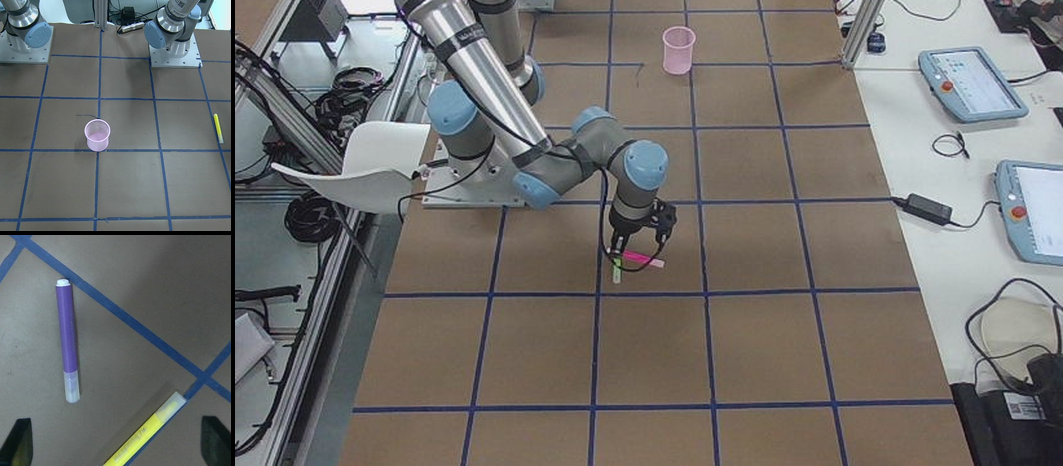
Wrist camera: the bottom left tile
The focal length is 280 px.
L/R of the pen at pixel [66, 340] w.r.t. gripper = Left
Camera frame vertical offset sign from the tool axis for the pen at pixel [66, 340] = Up
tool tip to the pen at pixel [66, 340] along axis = 13.6 cm
